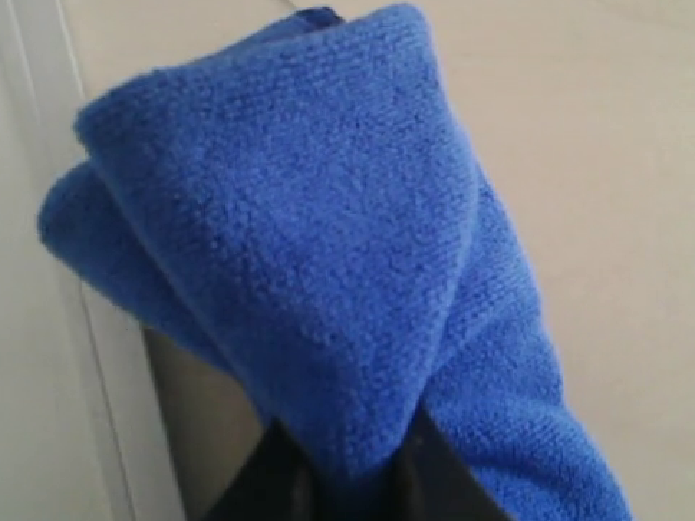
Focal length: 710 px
Q1. Depth of pixel x=75, y=96 from the viewer? Roughly is fine.
A1. 17 centimeters from the camera.

Q2. the cloth at x=316, y=269 vs pixel x=638, y=160, which is further away
A2. Pixel x=638, y=160 is further away.

Q3. Does the camera see pixel x=201, y=412 at a greater distance than pixel x=190, y=267? True or false?
A3. true

Q4. Who's closer to the camera, pixel x=289, y=292 or pixel x=0, y=234?
A4. Should be pixel x=289, y=292.

Q5. I'm checking: pixel x=94, y=488 further than 20 centimeters from the camera? True or false?
A5. false

